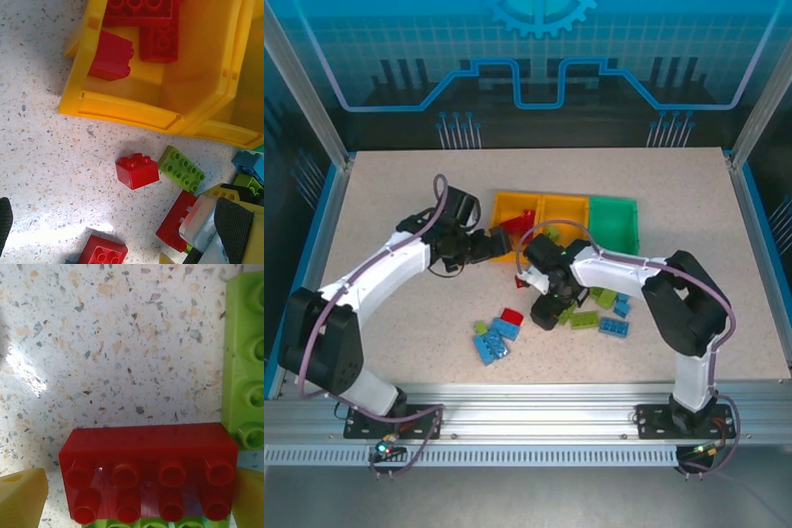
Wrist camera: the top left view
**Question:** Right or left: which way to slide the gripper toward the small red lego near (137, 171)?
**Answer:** Right.

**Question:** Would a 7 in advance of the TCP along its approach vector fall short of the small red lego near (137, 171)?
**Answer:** Nope.

